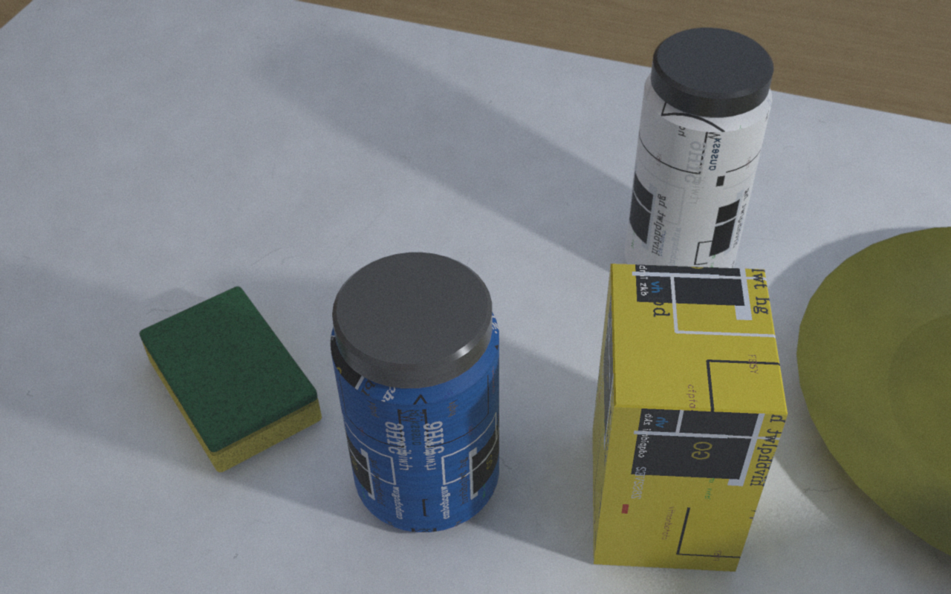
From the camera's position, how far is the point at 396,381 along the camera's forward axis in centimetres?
42.7

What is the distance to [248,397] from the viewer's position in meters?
0.54

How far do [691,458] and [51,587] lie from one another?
0.978ft

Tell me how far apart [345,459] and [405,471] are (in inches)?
3.19

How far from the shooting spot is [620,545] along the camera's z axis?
485 mm

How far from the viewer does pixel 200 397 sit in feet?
1.77

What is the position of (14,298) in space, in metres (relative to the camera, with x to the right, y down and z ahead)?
(-0.266, 0.001, 0.621)

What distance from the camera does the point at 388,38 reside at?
2.597 ft

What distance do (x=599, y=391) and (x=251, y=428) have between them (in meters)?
0.17

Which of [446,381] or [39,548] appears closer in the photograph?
[446,381]

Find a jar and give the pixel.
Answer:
(698, 148)

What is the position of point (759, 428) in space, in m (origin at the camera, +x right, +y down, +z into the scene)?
(0.109, 0.050, 0.413)

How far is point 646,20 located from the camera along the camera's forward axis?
188.6cm

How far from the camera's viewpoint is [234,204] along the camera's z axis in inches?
26.46

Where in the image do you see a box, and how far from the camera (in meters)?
(683, 415), 0.410 meters

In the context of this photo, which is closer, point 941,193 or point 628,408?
point 628,408

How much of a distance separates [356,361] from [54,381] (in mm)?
234

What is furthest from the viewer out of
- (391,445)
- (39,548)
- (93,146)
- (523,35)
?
(523,35)

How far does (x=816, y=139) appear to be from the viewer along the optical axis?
2.314ft
